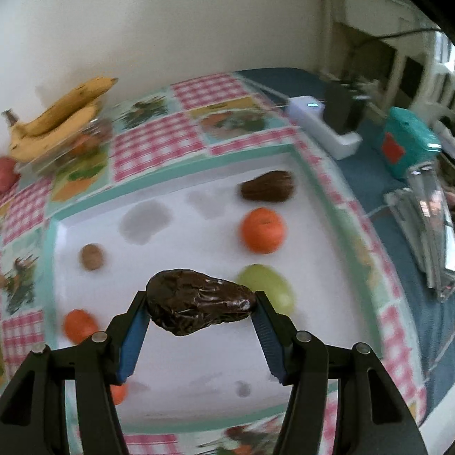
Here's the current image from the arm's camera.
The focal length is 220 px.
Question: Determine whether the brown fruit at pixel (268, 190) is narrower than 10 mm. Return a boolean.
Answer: False

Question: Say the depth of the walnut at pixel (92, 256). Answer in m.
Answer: 0.188 m.

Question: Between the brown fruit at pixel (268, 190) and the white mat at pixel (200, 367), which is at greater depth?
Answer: The brown fruit.

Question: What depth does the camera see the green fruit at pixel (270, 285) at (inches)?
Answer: 5.5 in.

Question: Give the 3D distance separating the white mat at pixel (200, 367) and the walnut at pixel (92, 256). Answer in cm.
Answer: 14.1 cm.

